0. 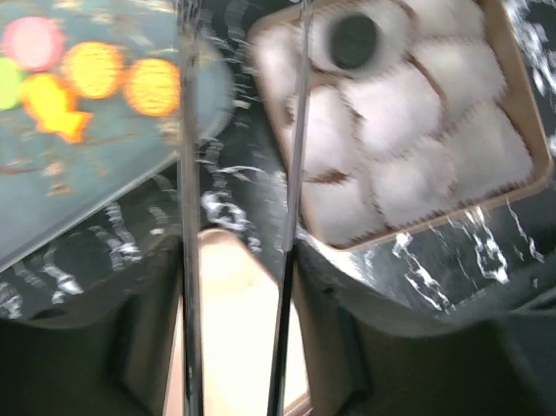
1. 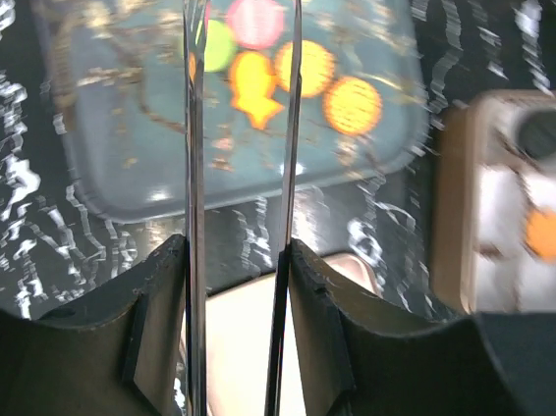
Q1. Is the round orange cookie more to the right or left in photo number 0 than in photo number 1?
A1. Left

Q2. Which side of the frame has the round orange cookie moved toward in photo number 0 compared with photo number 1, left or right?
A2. Left

